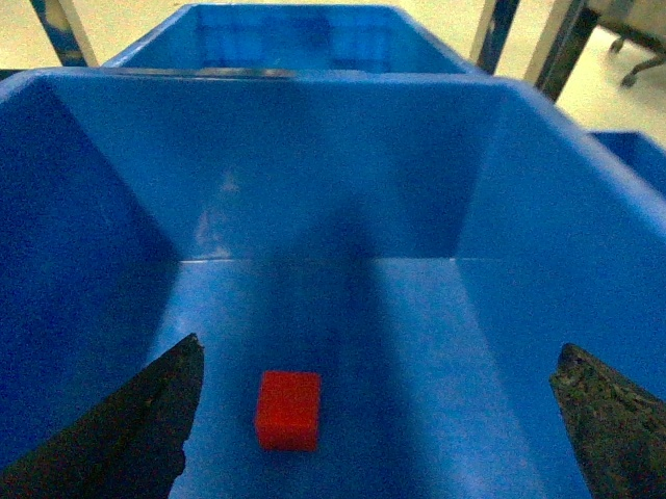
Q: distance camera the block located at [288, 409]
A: Estimated at 24.8 centimeters.
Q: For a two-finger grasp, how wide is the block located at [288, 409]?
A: I'd put it at 3.8 centimeters.
